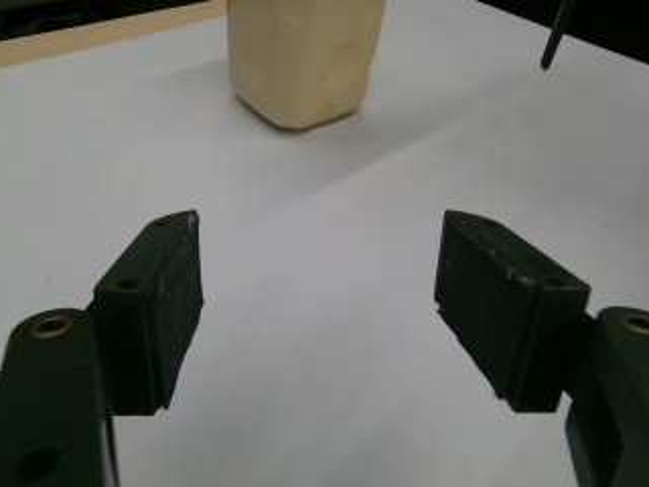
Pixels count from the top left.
Looking at this photo, what's the depth of the cup located at <305, 55>, in centimetres?
About 25.8cm

Estimate the camera's range to the point at <240, 163>. In centimetres, please.
About 27.6cm

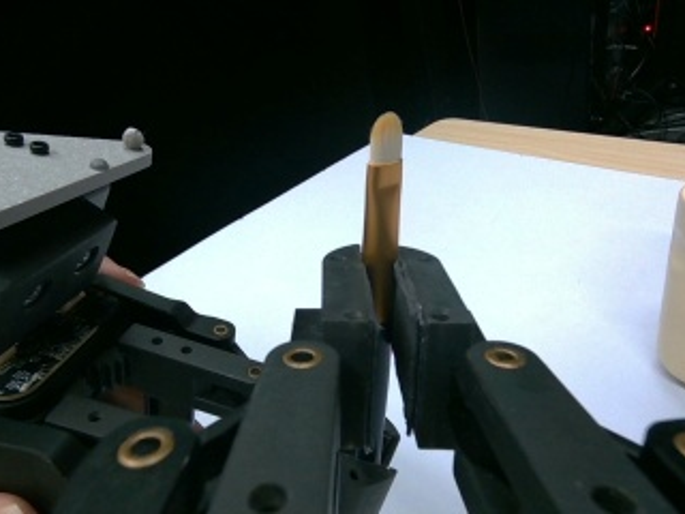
Looking at this photo, what's the depth of the brush located at <379, 210>, in centimetres?
About 9.6cm

Estimate the camera's range to the point at <230, 273>. In centimetres, please.
About 44.7cm

